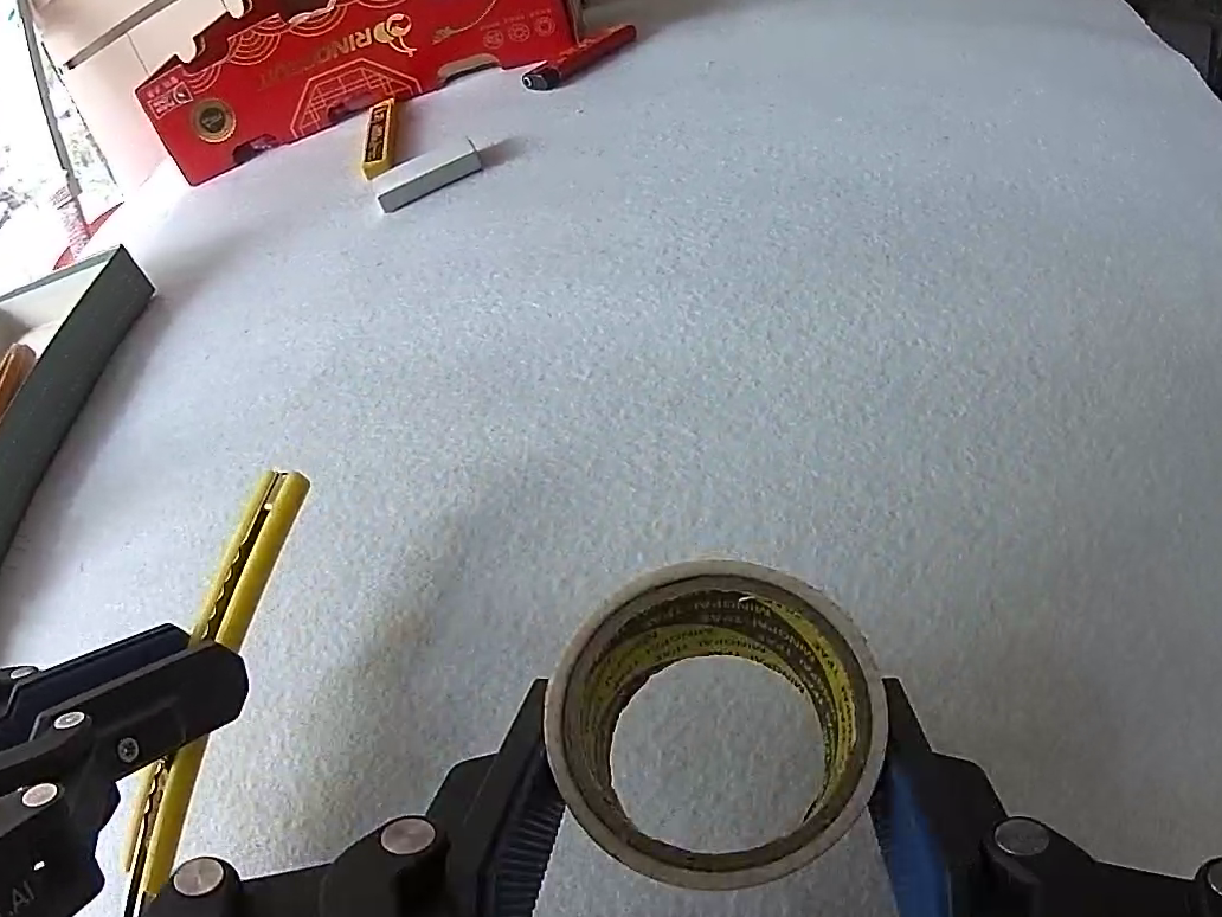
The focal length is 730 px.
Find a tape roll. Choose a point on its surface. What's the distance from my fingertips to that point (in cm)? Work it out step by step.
Where the fingertips would meet: pixel (723, 710), depth ≈ 12.9 cm
Tape roll: pixel (673, 616), depth ≈ 11.2 cm
Forward = object depth - fingertip depth = 11.2 - 12.9 = -1.7 cm
Right of the fingertips ≈ -0.8 cm
Down from the fingertips ≈ -2.0 cm
Distance = √(forward² + right² + down²) = √((-1.7)² + (-0.8)² + (-2.0)²) = 2.7 cm
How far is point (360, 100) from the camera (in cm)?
35.7
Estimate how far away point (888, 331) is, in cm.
20.6
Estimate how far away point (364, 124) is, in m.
0.355
